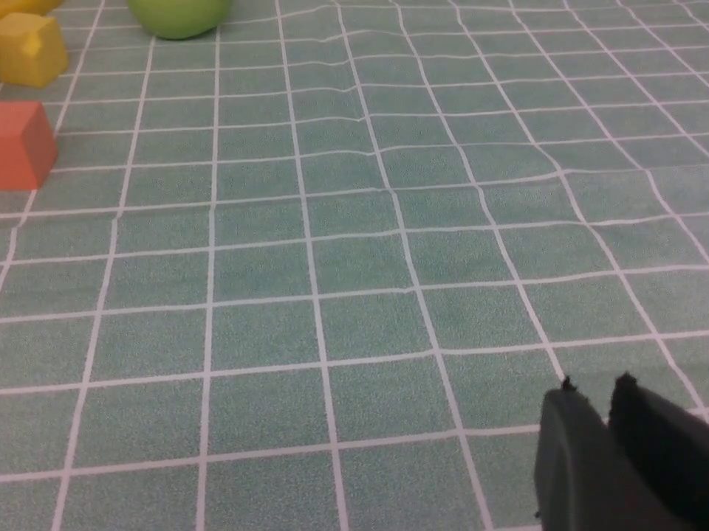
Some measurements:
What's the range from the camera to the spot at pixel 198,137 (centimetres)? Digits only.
41.3
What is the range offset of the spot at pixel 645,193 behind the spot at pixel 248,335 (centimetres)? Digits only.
7.2
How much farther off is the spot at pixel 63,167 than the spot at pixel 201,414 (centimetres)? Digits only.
12.9
